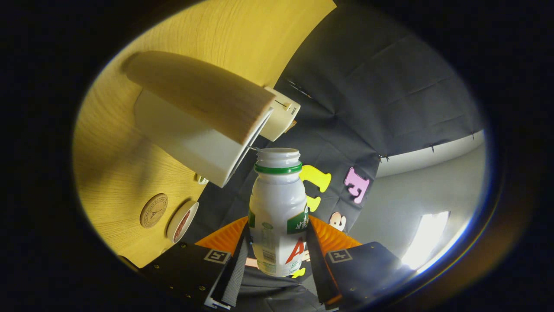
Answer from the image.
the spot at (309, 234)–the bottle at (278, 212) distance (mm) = 46
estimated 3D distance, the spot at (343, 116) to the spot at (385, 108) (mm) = 389
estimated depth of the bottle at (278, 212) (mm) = 100
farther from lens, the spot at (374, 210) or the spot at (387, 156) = spot at (374, 210)
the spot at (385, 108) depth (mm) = 790
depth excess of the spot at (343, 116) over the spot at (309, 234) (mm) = 957
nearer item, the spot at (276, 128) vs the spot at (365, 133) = spot at (276, 128)
